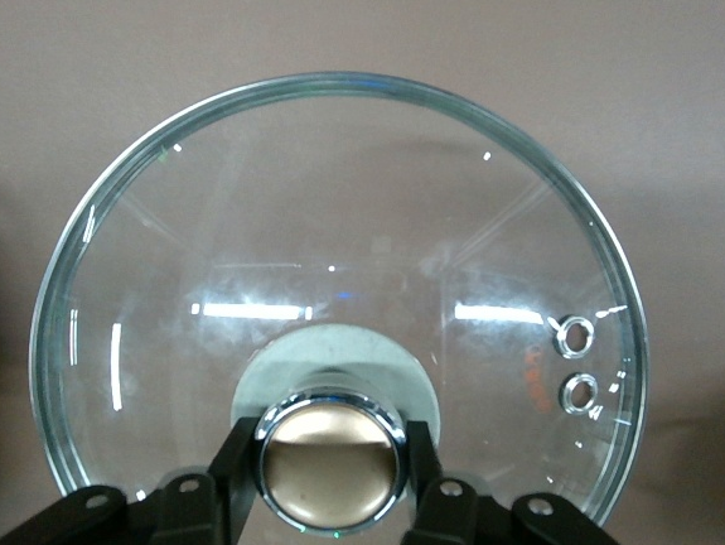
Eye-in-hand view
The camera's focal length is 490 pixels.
**Question:** Report the point-to-point distance between the point at [154, 371] and the lid at [336, 260]. Report lengths in cm.
**Answer:** 10.3 cm

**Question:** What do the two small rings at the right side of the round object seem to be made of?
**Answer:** Shiny metal

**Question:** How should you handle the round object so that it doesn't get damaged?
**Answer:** Hold it firmly by the knob and set it down gently.

**Question:** Check whether the lid at [336, 260] lies at a greater depth than the point at [386, 492]. Return a boolean.
**Answer:** true

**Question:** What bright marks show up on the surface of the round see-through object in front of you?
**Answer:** It has bright white streaks and spots that look like reflections of lights.

**Question:** Let me know whether the point at [44, 345] is farther from the camera than 40 cm. Return a boolean.
**Answer:** false

